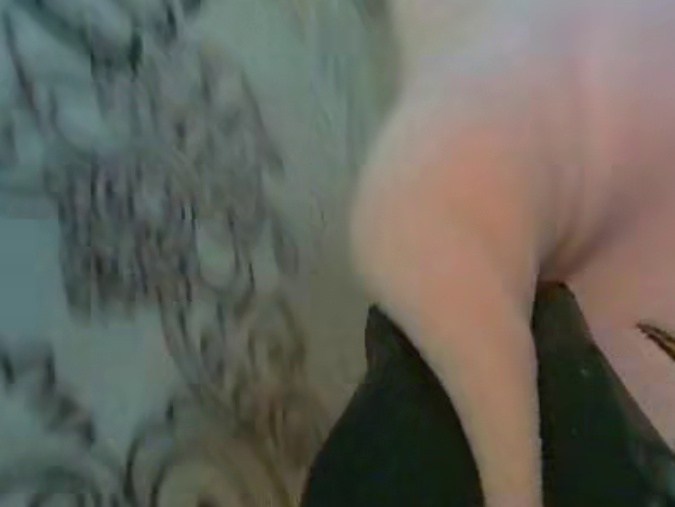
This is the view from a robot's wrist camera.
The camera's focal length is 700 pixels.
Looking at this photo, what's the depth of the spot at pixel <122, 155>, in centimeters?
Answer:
16.4 centimeters
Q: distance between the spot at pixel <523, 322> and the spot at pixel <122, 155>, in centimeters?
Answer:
12.0 centimeters
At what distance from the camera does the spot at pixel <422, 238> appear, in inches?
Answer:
2.8 inches
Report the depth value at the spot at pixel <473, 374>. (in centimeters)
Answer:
6.3 centimeters
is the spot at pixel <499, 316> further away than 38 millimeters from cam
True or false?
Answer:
true
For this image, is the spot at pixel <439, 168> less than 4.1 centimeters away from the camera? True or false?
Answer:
false
